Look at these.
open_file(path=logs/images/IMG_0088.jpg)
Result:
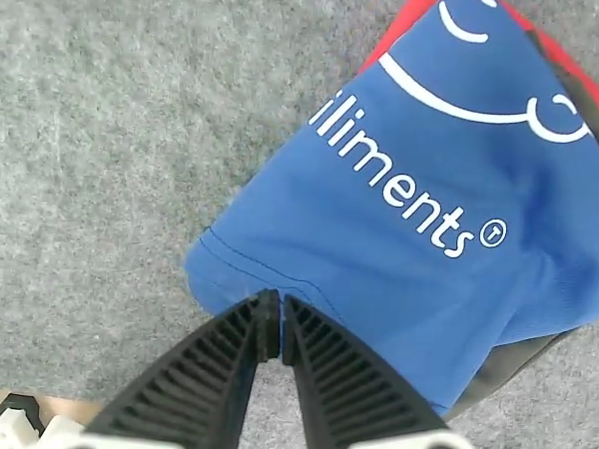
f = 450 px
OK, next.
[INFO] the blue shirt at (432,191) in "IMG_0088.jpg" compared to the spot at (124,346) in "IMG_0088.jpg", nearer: The blue shirt at (432,191) in "IMG_0088.jpg".
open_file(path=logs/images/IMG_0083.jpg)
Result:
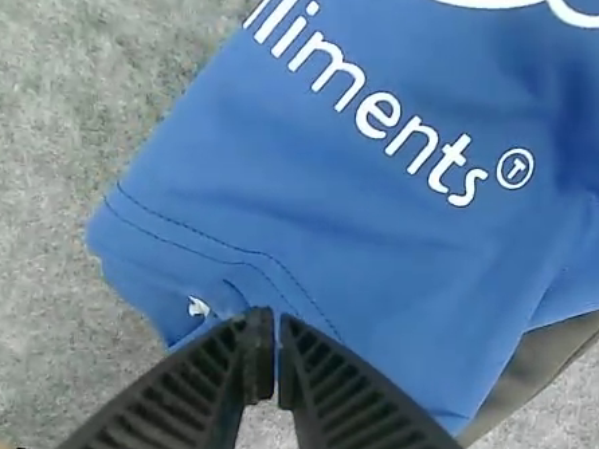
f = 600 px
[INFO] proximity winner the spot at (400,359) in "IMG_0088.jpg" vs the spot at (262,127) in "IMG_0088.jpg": The spot at (400,359) in "IMG_0088.jpg".
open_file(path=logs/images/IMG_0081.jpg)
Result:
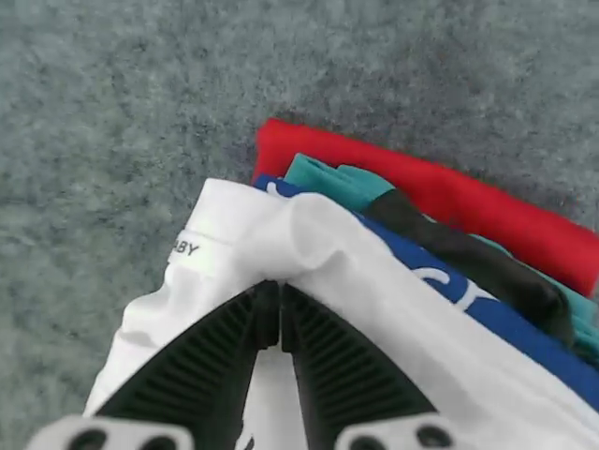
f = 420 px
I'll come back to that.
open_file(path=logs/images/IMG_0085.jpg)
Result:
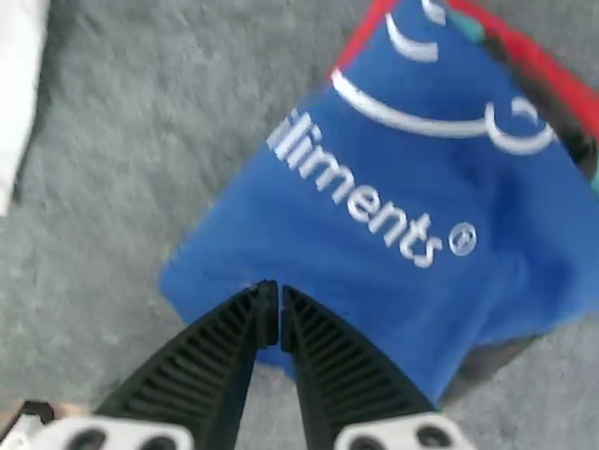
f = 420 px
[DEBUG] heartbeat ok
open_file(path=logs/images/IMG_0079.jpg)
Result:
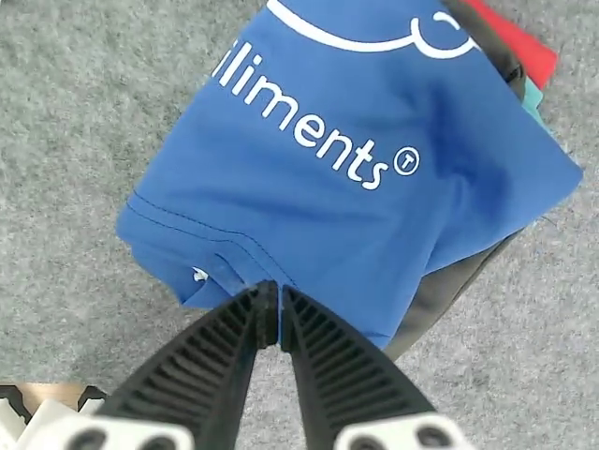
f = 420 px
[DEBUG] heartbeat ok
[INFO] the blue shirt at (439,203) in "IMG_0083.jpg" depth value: 18.3 cm.
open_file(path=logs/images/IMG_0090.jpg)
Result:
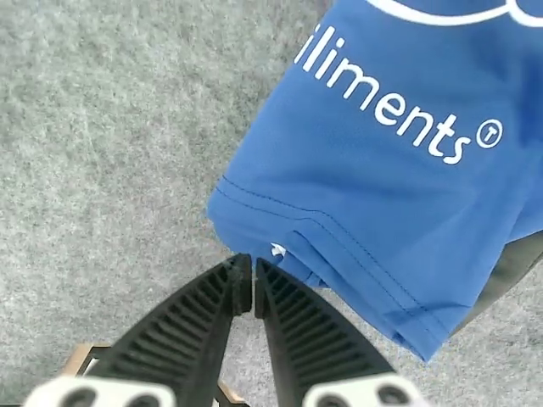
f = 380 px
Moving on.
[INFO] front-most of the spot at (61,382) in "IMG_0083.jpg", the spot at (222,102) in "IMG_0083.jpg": The spot at (222,102) in "IMG_0083.jpg".
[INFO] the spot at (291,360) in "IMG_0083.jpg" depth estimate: 11.7 cm.
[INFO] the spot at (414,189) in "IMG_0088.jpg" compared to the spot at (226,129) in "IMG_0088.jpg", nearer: The spot at (414,189) in "IMG_0088.jpg".
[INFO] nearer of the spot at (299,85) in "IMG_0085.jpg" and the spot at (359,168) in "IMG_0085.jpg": The spot at (359,168) in "IMG_0085.jpg".
